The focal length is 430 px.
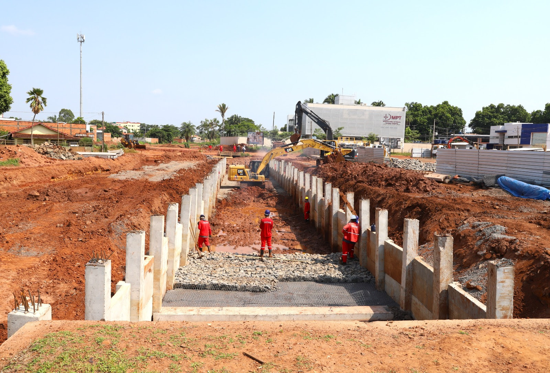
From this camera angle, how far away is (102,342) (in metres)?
4.48

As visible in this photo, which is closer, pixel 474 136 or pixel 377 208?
pixel 377 208

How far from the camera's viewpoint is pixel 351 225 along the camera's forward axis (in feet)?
37.7

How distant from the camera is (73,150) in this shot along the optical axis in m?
41.8

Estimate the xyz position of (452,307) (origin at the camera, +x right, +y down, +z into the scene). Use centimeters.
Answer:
(288, 197, 693)

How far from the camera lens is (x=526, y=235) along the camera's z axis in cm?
895

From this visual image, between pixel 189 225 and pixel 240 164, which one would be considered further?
pixel 240 164

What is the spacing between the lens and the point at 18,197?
58.9ft

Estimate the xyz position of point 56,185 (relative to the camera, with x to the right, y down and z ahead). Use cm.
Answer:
(-1133, -7, 2211)

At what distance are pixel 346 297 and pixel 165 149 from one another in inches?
2435

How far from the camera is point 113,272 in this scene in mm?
9719

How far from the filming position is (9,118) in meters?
79.1

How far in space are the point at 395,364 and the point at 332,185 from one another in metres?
18.8

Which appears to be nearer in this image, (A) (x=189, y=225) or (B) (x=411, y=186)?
(A) (x=189, y=225)

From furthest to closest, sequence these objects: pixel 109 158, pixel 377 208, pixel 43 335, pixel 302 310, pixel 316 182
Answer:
pixel 109 158
pixel 316 182
pixel 377 208
pixel 302 310
pixel 43 335

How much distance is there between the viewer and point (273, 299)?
30.5 feet

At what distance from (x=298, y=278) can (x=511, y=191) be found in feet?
36.0

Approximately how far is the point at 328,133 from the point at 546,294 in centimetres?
2610

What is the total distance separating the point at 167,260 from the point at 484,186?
14.5 m

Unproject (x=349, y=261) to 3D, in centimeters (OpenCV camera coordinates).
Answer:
(209, 209, 1194)

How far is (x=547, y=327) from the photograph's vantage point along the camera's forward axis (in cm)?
502

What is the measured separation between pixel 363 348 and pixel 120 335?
268 cm

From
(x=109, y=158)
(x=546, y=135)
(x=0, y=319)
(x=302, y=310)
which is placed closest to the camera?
(x=0, y=319)
